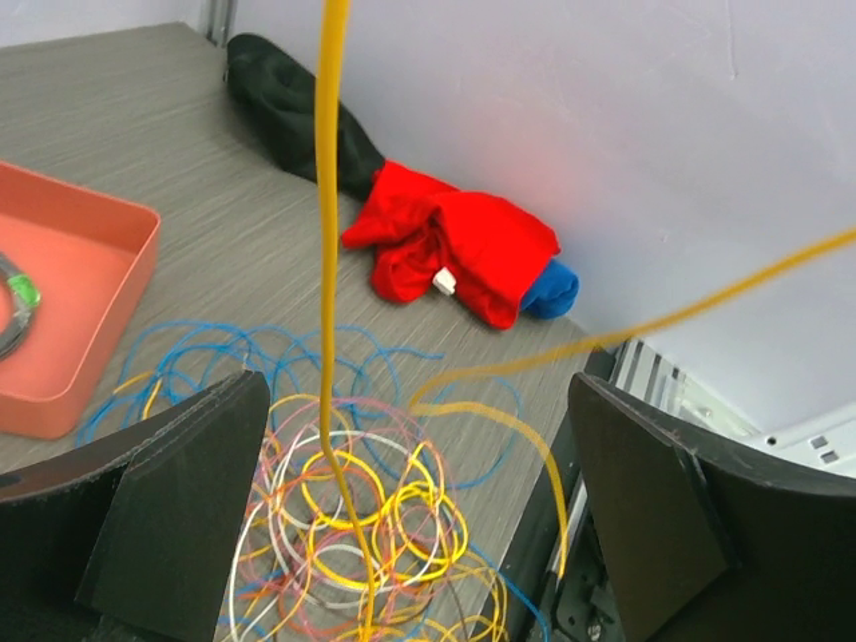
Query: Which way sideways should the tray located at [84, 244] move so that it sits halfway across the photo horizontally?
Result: Right.
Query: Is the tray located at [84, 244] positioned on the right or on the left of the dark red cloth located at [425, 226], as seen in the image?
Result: Left.
